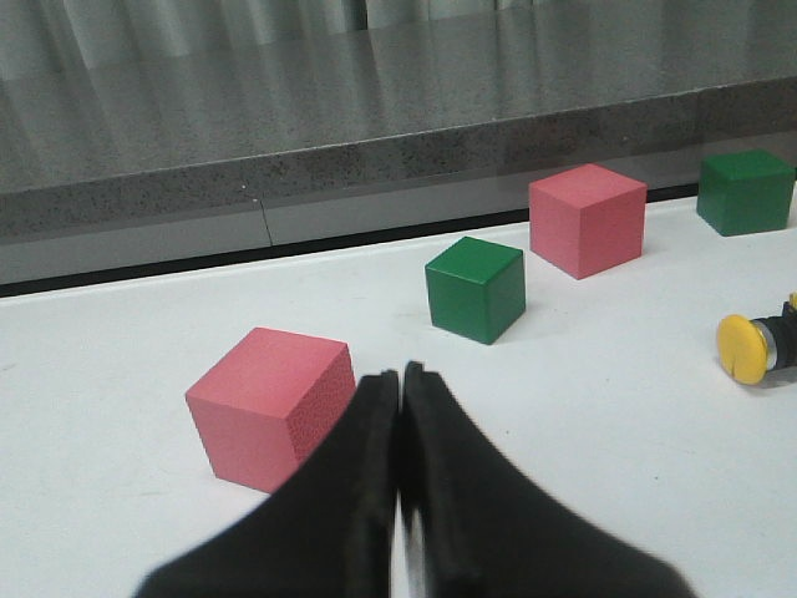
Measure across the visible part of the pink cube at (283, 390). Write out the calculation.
Actual span ≈ 9.2 cm
Edges: (209, 460), (336, 341)
Apparent span = √((336 - 209)² + (460 - 341)²) = 174 px
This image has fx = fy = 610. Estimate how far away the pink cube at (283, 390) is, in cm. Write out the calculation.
Depth = focal length × actual span / apparent span = 610 × 9.2 / 174 = 32.3 cm
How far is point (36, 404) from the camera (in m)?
0.414
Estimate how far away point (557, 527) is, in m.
0.068
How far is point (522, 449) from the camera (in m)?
0.323
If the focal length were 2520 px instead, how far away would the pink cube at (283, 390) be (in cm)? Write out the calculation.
Depth = focal length × actual span / apparent span = 2520 × 9.2 / 174 = 133.2 cm
